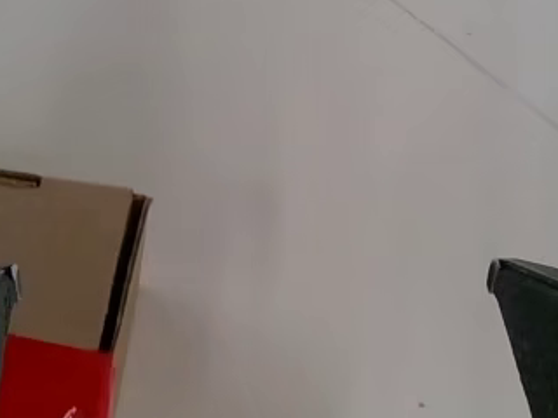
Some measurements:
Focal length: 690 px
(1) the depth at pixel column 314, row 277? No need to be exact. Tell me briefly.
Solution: The camera is 27 centimetres from pixel column 314, row 277.
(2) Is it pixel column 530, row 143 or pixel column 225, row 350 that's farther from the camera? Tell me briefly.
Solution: It's pixel column 530, row 143.
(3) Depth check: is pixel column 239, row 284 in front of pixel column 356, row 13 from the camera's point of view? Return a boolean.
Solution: true
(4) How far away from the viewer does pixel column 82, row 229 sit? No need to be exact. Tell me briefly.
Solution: 18 centimetres from the camera.
